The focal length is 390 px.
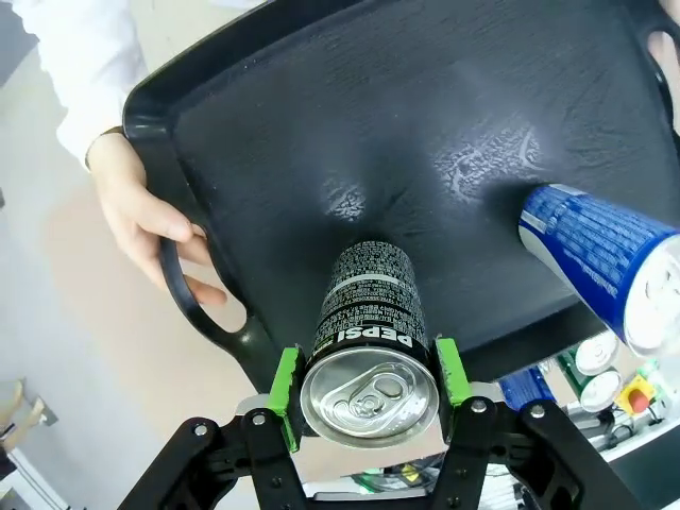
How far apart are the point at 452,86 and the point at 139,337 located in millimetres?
535

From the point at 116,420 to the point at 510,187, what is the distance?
8.230 feet

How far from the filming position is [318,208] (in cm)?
27.8

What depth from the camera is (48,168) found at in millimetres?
1424

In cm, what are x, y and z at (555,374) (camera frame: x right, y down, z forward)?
(30.5, 16.2, 46.9)

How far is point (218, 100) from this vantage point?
0.256 metres

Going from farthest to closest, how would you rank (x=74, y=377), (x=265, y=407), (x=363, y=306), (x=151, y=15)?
(x=74, y=377) > (x=151, y=15) > (x=363, y=306) > (x=265, y=407)

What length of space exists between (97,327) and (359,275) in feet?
1.785

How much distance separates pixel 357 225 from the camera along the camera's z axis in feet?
0.917

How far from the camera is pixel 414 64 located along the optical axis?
23.6 cm

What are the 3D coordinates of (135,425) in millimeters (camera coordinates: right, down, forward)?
(-1231, 1002, 1954)

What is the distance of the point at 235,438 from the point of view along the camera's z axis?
10.4cm

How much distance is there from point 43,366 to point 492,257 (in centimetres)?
271.4

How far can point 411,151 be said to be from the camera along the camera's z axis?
257mm

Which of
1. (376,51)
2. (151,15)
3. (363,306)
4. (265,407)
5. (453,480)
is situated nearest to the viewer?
(453,480)

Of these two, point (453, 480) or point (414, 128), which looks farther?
point (414, 128)

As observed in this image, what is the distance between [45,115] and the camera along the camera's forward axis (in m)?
1.333

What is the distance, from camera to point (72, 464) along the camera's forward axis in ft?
7.634

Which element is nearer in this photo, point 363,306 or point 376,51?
point 363,306

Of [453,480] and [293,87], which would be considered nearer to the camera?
[453,480]

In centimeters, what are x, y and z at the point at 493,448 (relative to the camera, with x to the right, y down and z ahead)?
(4.4, 5.4, 9.5)

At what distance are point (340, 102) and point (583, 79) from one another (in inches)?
7.22

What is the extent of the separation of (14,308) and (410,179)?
258.9 cm
